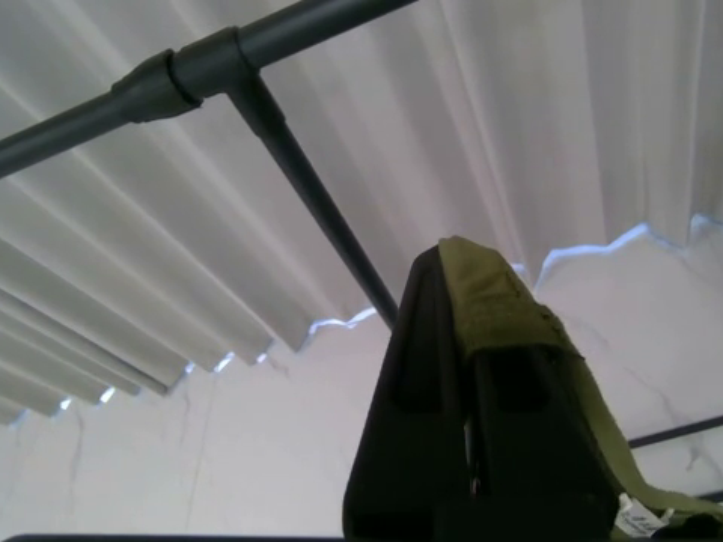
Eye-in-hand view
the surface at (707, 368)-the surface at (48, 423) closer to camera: surface at (707, 368)
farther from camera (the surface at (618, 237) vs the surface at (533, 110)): surface at (618, 237)
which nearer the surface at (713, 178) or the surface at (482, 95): surface at (482, 95)
